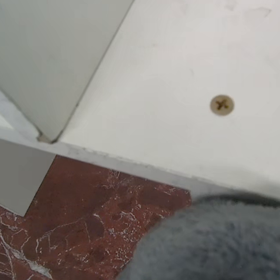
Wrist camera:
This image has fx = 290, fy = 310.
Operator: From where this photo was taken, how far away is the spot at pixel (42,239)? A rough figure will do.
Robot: Somewhere near 14 inches.
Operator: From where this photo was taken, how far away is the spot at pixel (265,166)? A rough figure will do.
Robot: Somewhere near 3 inches.
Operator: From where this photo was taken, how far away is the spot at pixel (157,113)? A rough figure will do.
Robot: Somewhere near 4 inches.
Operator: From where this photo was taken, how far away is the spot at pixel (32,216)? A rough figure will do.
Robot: Somewhere near 15 inches.
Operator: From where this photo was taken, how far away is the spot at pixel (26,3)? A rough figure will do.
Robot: Somewhere near 3 inches.
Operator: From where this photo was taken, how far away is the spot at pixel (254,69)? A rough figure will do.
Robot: Somewhere near 4 inches.
